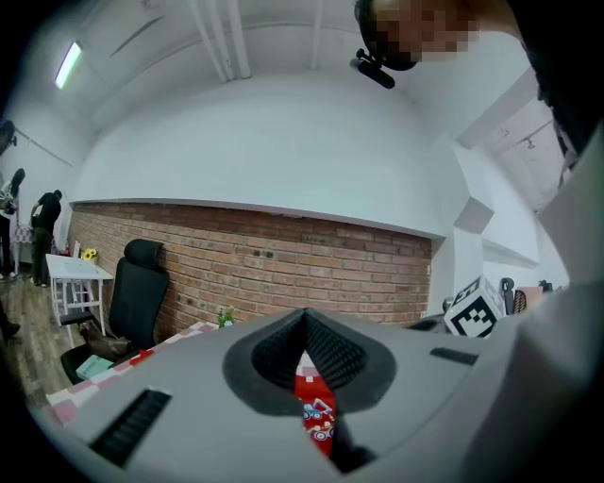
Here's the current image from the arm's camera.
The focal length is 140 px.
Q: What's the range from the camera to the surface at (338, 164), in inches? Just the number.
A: 27.8
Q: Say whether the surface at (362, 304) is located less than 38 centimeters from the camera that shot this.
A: No.
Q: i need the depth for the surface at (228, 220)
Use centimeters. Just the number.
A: 77.4
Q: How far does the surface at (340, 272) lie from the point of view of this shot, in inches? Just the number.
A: 29.8
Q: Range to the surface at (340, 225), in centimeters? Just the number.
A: 79.6
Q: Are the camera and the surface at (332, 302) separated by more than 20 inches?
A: Yes.
